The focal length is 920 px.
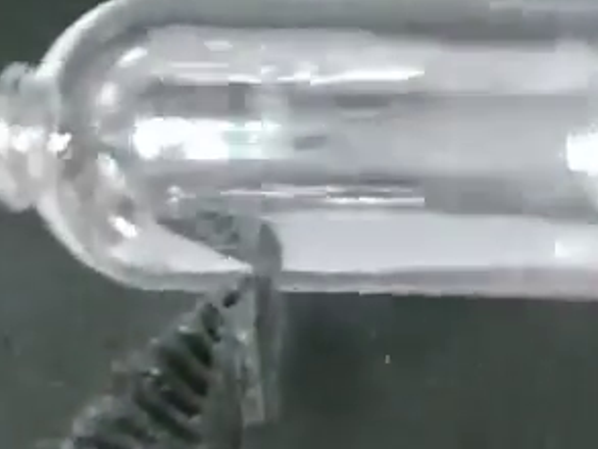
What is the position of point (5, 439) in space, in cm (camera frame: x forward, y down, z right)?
(17.8, 3.9, -5.4)

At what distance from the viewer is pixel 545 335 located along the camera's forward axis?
0.565 feet

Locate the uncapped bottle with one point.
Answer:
(392, 139)

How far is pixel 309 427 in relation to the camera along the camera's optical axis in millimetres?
179

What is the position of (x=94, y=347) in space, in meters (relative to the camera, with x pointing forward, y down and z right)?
(0.170, 0.022, -0.036)

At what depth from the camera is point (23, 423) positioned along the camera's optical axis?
0.18m

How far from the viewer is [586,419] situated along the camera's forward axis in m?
0.18

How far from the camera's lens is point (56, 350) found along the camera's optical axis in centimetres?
17.0

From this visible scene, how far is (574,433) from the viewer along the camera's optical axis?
0.18 m

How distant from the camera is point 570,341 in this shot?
0.568 ft

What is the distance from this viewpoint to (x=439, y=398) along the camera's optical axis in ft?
0.58
